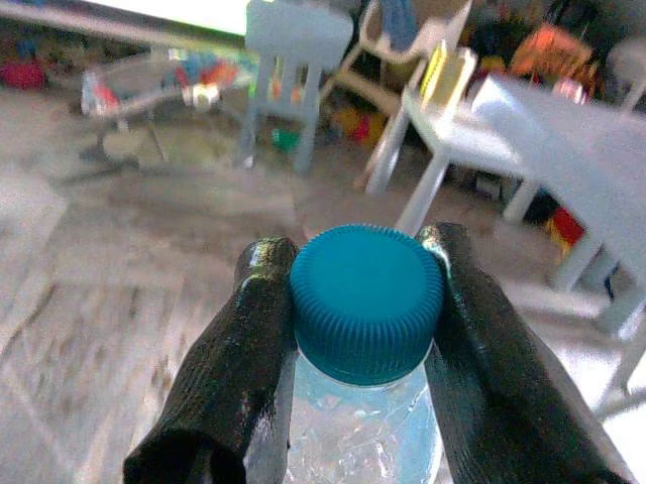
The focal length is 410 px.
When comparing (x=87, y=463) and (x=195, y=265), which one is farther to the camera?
(x=195, y=265)

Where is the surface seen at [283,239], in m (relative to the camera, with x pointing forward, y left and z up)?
(0.093, 0.009, -0.001)

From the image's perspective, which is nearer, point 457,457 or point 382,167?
point 457,457

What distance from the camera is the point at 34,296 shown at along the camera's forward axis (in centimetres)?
95.6

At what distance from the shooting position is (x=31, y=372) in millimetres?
825

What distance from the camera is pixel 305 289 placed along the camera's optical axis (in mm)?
77

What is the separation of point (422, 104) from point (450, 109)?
10.2cm

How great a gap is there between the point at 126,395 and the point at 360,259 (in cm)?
90.7

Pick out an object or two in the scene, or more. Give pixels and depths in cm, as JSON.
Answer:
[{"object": "bottle", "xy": [365, 303], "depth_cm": 7.4}]

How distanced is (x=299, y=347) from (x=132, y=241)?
47.61 inches

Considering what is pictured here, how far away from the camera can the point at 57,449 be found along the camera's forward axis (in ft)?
2.407

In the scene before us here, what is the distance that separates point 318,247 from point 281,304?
0.016m

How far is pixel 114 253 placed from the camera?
111.0cm

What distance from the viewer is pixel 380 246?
84mm

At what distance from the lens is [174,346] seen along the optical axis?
934mm

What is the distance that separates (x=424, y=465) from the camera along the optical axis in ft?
0.382

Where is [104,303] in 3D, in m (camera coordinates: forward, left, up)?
(0.980, 0.522, -0.158)

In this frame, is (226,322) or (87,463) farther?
(87,463)
